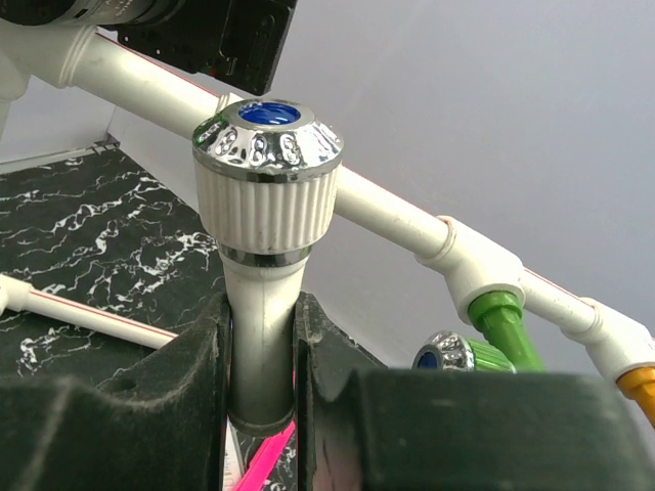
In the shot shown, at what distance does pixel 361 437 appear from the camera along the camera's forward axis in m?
0.042

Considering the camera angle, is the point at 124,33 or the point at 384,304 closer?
the point at 124,33

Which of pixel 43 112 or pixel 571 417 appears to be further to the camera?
pixel 43 112

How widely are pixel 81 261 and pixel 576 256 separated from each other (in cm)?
73.8

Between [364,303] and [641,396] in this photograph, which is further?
[364,303]

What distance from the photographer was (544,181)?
69.9 cm

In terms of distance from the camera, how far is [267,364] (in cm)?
12.5

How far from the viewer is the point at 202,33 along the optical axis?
0.770 ft

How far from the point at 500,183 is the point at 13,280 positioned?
0.681 m

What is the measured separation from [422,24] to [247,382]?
0.675 m

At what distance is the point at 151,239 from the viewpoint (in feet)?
2.295

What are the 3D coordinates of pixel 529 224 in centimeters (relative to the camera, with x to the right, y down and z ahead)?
(31.5, -3.3, 72.5)

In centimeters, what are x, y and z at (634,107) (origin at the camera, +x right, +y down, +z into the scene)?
(41.3, -18.7, 63.6)

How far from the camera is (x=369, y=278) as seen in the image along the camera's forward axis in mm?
816

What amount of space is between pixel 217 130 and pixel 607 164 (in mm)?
714

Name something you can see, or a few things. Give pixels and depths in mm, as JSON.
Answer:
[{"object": "white faucet", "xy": [266, 195], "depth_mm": 99}]

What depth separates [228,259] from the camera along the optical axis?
0.374 feet

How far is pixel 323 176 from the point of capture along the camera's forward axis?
0.340ft
